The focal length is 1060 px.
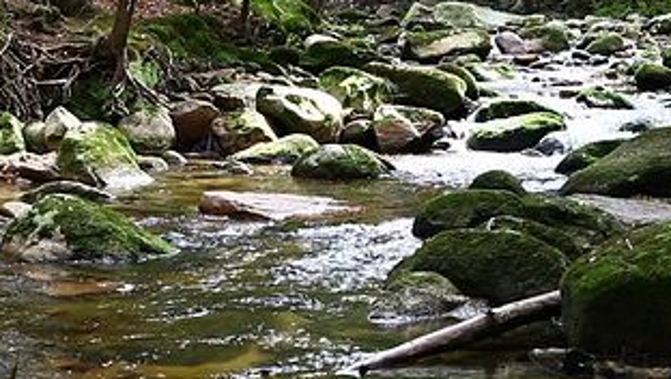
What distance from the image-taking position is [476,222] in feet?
26.0

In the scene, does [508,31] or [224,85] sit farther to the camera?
[508,31]

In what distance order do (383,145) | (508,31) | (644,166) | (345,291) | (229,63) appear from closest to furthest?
(345,291) < (644,166) < (383,145) < (229,63) < (508,31)

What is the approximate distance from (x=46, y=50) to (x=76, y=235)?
22.6 ft

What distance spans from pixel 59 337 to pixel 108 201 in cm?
458

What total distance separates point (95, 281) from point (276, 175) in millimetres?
5160

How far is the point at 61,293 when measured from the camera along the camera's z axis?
7.03 m

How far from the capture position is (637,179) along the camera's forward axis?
9.64m

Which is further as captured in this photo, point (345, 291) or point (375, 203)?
point (375, 203)

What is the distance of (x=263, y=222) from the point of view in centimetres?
948

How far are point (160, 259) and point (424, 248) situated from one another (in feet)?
7.40

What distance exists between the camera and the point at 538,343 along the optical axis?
226 inches

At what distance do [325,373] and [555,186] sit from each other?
6323 millimetres

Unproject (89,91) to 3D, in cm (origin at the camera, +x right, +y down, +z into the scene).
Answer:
(-323, -129, 1426)

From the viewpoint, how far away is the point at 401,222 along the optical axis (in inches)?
362

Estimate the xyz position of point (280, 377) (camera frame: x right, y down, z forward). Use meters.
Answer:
(-0.27, 0.93, 5.26)

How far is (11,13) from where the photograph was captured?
14988 millimetres

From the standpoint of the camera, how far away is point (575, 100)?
55.1ft

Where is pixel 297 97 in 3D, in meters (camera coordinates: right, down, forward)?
(-0.51, -1.26, 14.69)

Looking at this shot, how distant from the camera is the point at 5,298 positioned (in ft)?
22.6

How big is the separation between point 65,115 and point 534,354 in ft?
29.1

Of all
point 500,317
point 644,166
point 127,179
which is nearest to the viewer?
point 500,317

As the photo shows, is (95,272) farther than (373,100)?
No
